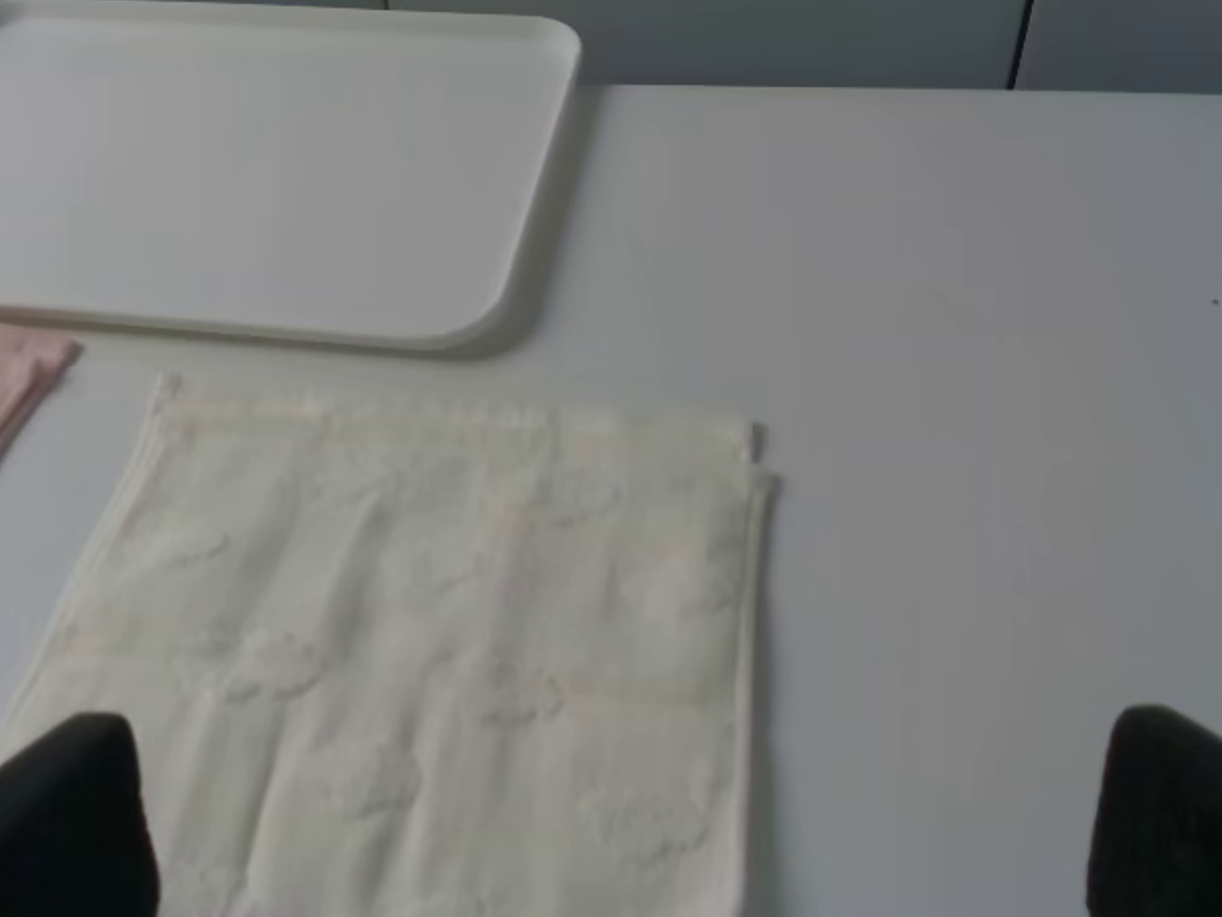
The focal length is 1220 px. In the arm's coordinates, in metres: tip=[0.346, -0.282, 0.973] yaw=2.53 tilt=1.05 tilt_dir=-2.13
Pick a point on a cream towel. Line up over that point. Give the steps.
Cream towel: pixel (433, 644)
Spot straight below the gripper: below the image
Gap right in the image ≈ -0.074 m
Gap up in the image ≈ 0.147 m
Image right, in the arm's axes = (cos(yaw), sin(yaw)) = (cos(2.53), sin(2.53)) = (-0.819, 0.574)
Image up, in the arm's axes = (-sin(yaw), cos(yaw)) = (-0.574, -0.819)
Move = gap right * image right + gap up * image up = -0.074 * (-0.819, 0.574) + 0.147 * (-0.574, -0.819) = (-0.024, -0.163) m
New position = tip + move = (0.346, -0.282) + (-0.024, -0.163) = (0.322, -0.445) m
Length of the move = sqrt((-0.024)^2 + (-0.163)^2) = 0.165 m
Lined up before moving (within 0.02 m)? 0.165 >= 0.02, so no
